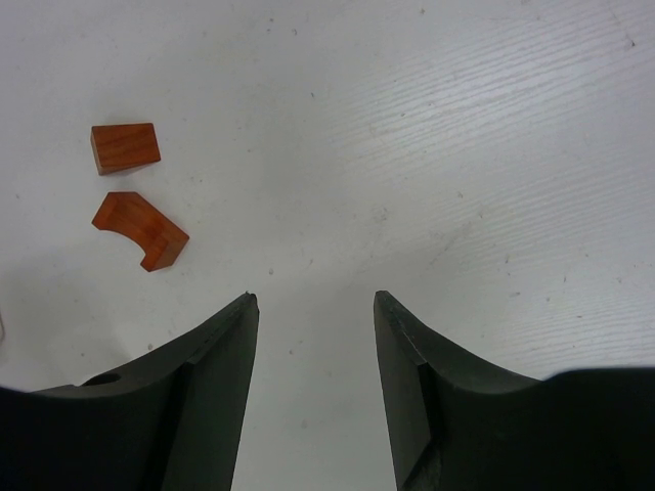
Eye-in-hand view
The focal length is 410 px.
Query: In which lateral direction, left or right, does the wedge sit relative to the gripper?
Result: Left.
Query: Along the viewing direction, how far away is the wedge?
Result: Around 0.297 m.
